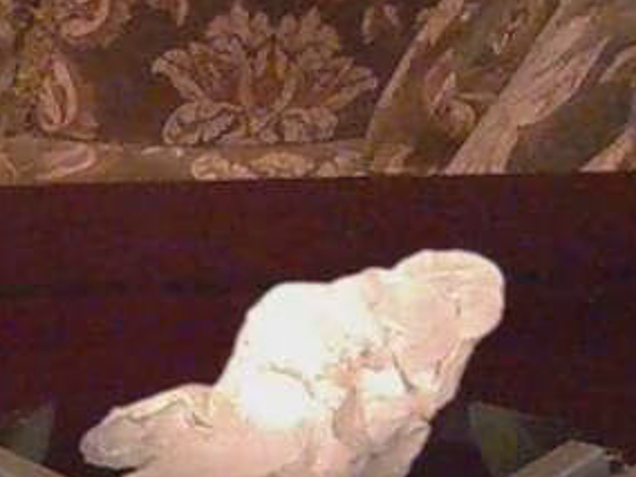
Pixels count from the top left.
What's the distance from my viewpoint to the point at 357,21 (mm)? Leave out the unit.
1217
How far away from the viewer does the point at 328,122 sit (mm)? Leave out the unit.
1244
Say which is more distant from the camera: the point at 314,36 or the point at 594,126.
point at 314,36
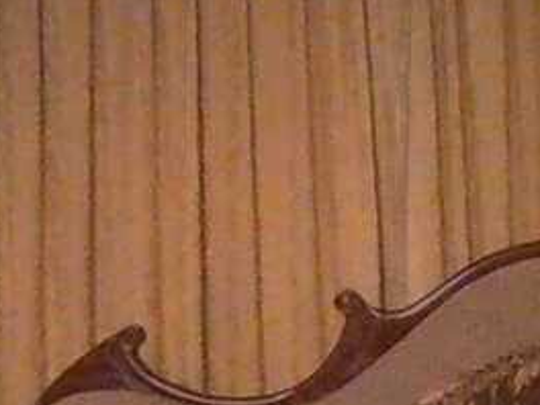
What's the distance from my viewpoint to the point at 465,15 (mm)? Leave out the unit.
2520
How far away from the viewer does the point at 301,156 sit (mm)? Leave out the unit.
2546
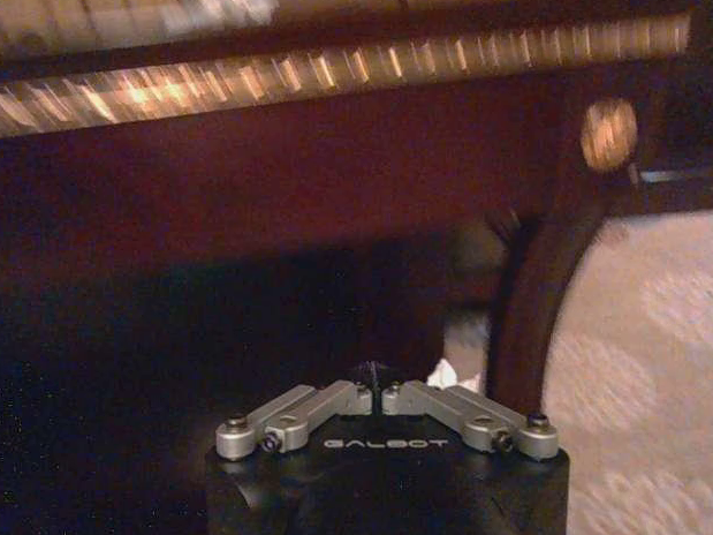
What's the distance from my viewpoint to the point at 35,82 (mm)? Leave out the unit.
251
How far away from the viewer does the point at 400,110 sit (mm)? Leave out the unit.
299
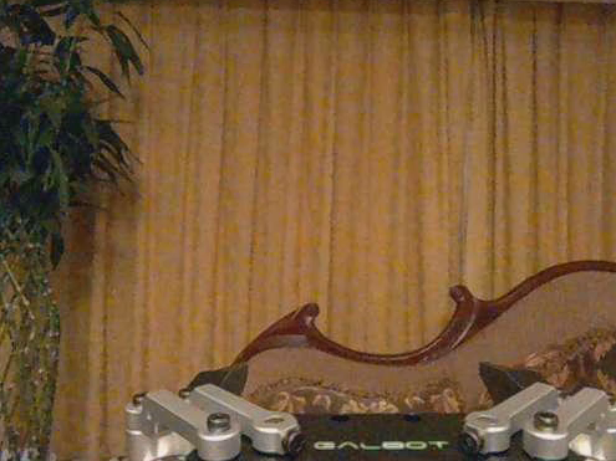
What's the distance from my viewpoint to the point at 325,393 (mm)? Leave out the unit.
1536
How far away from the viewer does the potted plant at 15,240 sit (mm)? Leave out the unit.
1714
